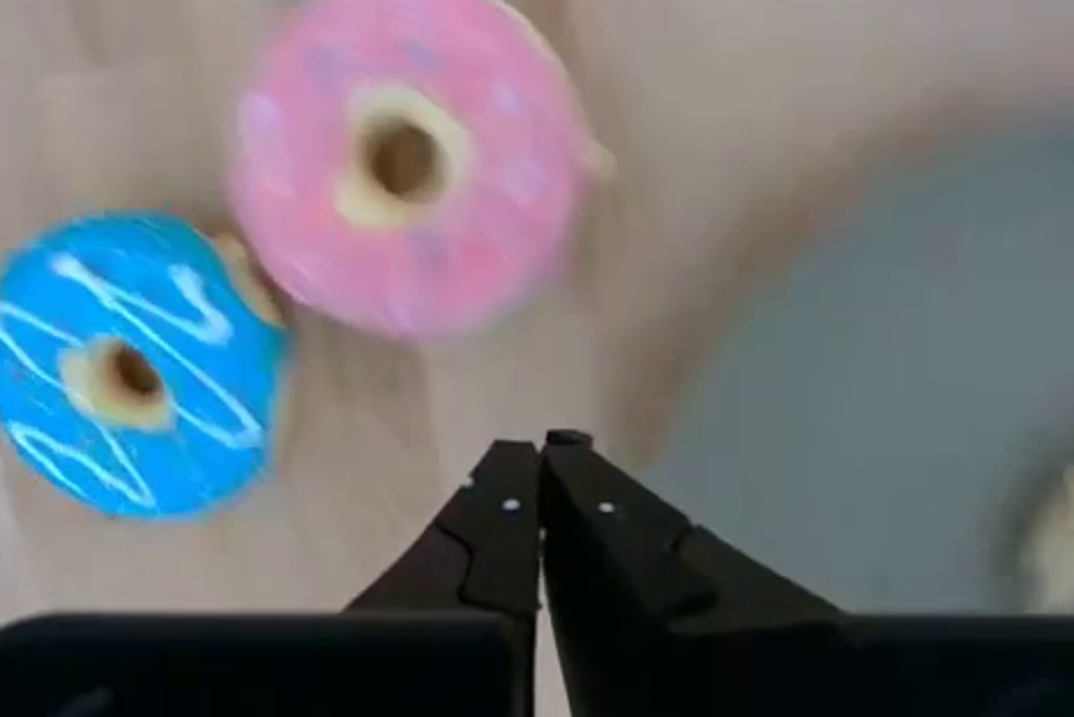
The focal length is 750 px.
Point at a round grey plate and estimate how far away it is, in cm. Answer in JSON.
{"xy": [969, 337], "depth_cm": 18.5}
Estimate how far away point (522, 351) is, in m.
0.20
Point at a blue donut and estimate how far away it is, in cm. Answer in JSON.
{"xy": [118, 282], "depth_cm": 18.6}
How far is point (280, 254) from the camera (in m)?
0.18
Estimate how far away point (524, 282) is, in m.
0.18
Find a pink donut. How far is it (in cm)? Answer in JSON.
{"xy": [404, 63], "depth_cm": 16.3}
